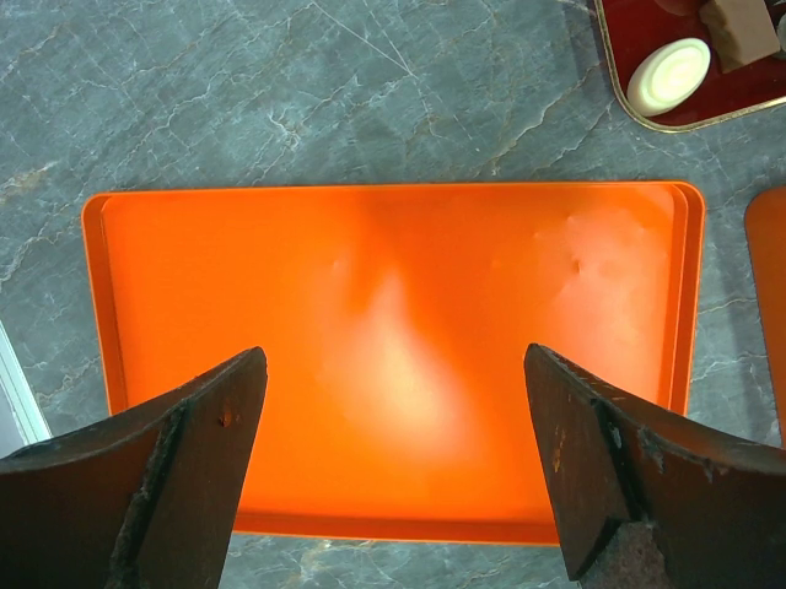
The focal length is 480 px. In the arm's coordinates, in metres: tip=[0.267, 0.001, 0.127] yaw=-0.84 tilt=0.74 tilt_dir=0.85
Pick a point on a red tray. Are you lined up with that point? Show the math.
Red tray: pixel (636, 27)
Where the gripper would land if it went straight down: (419, 298)
Error right in the picture ≈ 0.104 m
Error up in the picture ≈ 0.132 m
Picture right, in the arm's axes = (cos(yaw), sin(yaw)) = (cos(-0.84), sin(-0.84)) = (0.667, -0.745)
Picture up, in the arm's axes = (-sin(yaw), cos(yaw)) = (0.745, 0.667)
Move = error right × picture right + error up × picture up = 0.104 × (0.667, -0.745) + 0.132 × (0.745, 0.667) = (0.168, 0.011) m
Target = tip + move = (0.267, 0.001) + (0.168, 0.011) = (0.435, 0.012) m
Distance to move = √(0.168² + 0.011²) = 0.168 m
Lined up (within 0.02 m)? 0.168 ≥ 0.02, so no
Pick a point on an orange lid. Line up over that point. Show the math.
Orange lid: pixel (394, 303)
Where the gripper would land if it went straight down: (419, 298)
Error right in the picture ≈ -0.014 m
Error up in the picture ≈ -0.004 m
Picture right, in the arm's axes = (cos(yaw), sin(yaw)) = (cos(-0.84), sin(-0.84)) = (0.667, -0.745)
Picture up, in the arm's axes = (-sin(yaw), cos(yaw)) = (0.745, 0.667)
Move = error right × picture right + error up × picture up = -0.014 × (0.667, -0.745) + (-0.004) × (0.745, 0.667) = (-0.012, 0.008) m
Target = tip + move = (0.267, 0.001) + (-0.012, 0.008) = (0.255, 0.009) m
Distance to move = √((-0.012)² + 0.008²) = 0.014 m
Lined up already (within 0.02 m)? 0.014 < 0.02, so yes
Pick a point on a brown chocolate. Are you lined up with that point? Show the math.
Brown chocolate: pixel (741, 27)
Where the gripper would land if it went straight down: (419, 298)
Error right in the picture ≈ 0.143 m
Error up in the picture ≈ 0.125 m
Picture right, in the arm's axes = (cos(yaw), sin(yaw)) = (cos(-0.84), sin(-0.84)) = (0.667, -0.745)
Picture up, in the arm's axes = (-sin(yaw), cos(yaw)) = (0.745, 0.667)
Move = error right × picture right + error up × picture up = 0.143 × (0.667, -0.745) + 0.125 × (0.745, 0.667) = (0.189, -0.023) m
Target = tip + move = (0.267, 0.001) + (0.189, -0.023) = (0.456, -0.022) m
Distance to move = √(0.189² + (-0.023)²) = 0.190 m
Lined up (within 0.02 m)? 0.190 ≥ 0.02, so no
